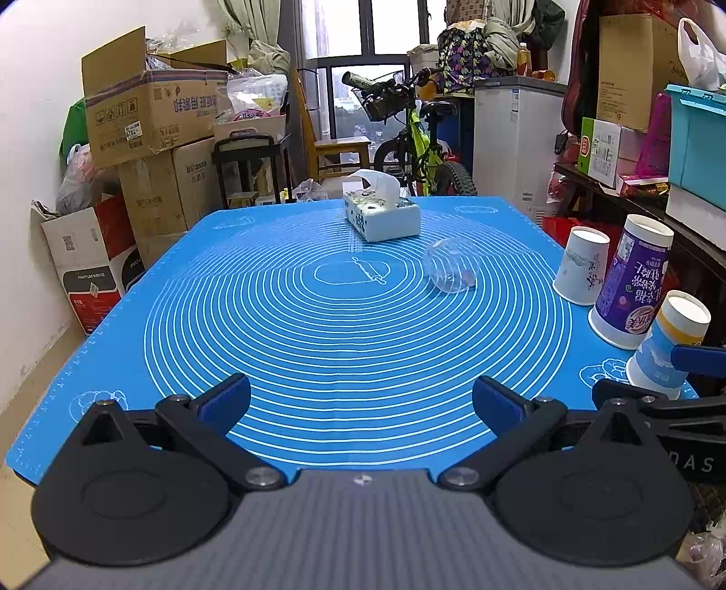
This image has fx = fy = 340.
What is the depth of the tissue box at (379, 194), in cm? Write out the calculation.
Real span: about 10.9 cm
Edge pixels: (375, 170), (387, 240)
Apparent span = sqrt((387 - 375)^2 + (240 - 170)^2) = 71 px
Depth = focal length * real span / apparent span = 340 * 10.9 / 71 = 52.2 cm
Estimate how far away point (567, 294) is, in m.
0.35
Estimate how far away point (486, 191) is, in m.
1.74
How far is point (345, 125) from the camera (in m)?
2.84
